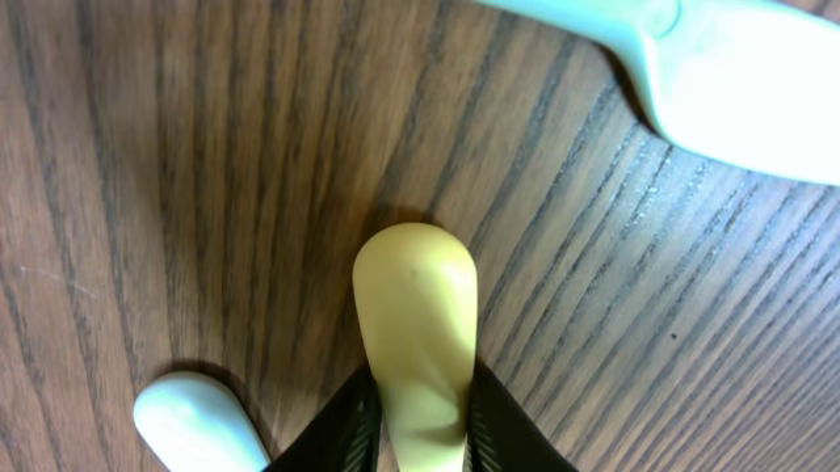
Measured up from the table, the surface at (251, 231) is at 0.0 inches.
